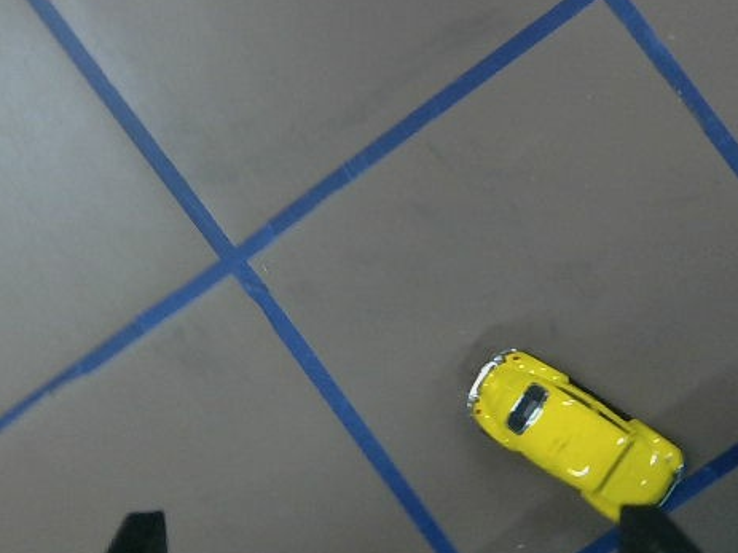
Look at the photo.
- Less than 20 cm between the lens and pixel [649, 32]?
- no
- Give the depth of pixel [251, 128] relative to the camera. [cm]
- 38.8 cm
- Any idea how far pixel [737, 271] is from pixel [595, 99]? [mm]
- 114 mm
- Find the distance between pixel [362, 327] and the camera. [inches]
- 15.5 in
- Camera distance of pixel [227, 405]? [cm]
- 40.0 cm
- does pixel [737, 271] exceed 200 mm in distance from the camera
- yes
